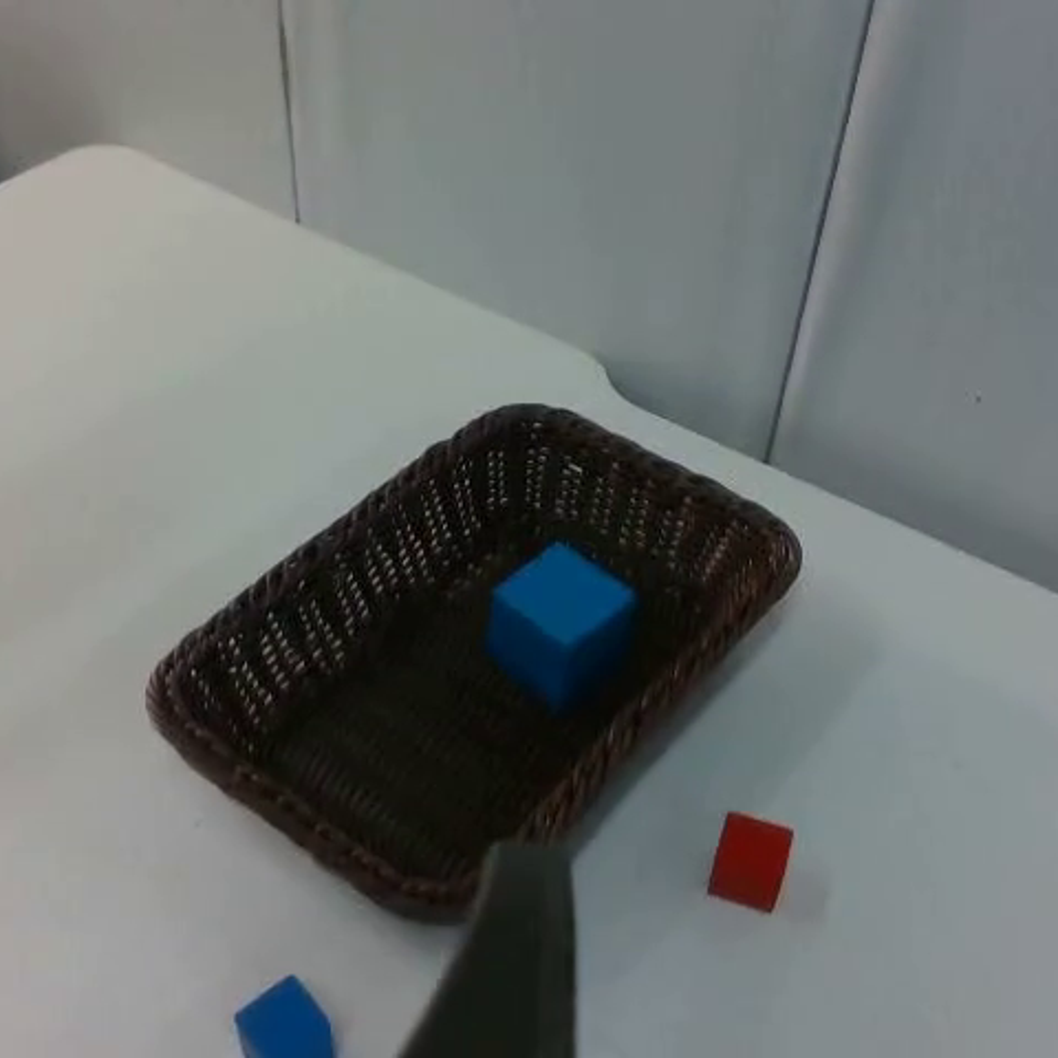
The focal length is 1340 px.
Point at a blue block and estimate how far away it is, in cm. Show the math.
Position in the image: (283, 1023)
Edge pixels: (236, 1017), (325, 1017)
Span in pixels = 325 - 236 = 89 px
Physical span ~ 3.4 cm
Depth = focal length * physical span / span in pixels = 1340 * 3.4 / 89 = 51.2 cm
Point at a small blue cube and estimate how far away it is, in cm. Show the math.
Position in the image: (563, 616)
Edge pixels: (513, 678), (603, 570)
Span in pixels = sqrt((603 - 513)**2 + (678 - 570)**2) = 141 px
Physical span ~ 7.1 cm
Depth = focal length * physical span / span in pixels = 1340 * 7.1 / 141 = 67.5 cm
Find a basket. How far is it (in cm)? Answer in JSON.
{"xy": [342, 699], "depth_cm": 66.5}
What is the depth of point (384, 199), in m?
0.94
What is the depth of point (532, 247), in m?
0.88
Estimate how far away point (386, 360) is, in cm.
89.4
